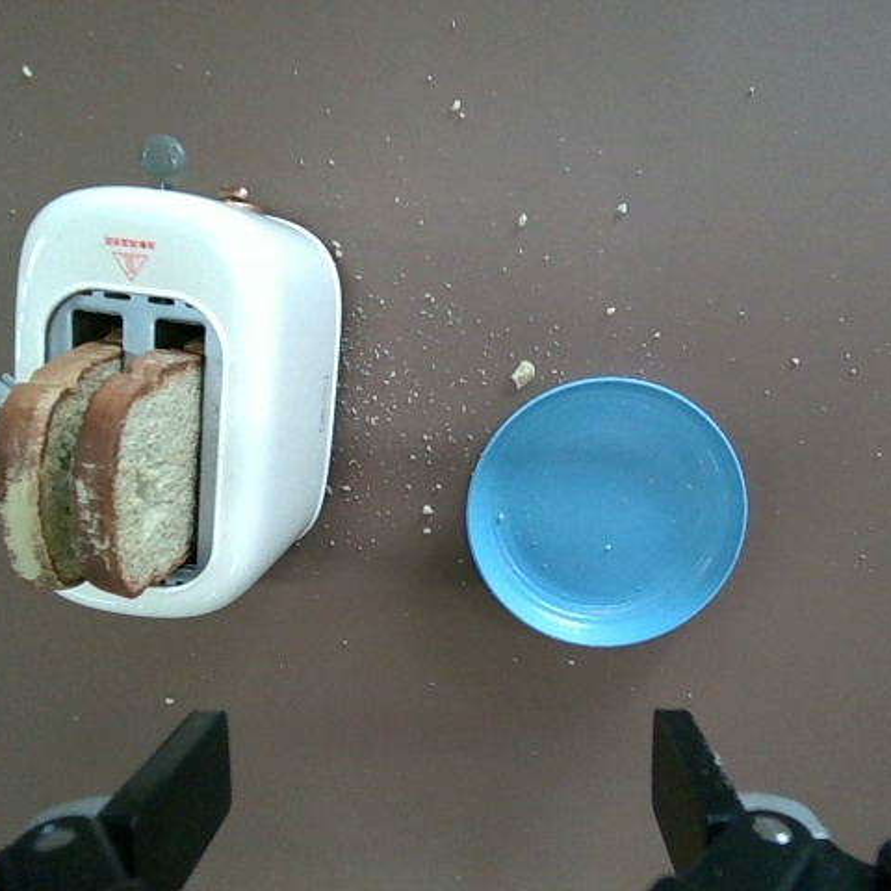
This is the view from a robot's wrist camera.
If the gripper's lateral error is its position minus the toaster's, with leftward positive in the camera view, is that error positive or negative?
Negative

If the two vertical halves of the frame changed places, would the toaster be found to the right of the centre line?
Yes

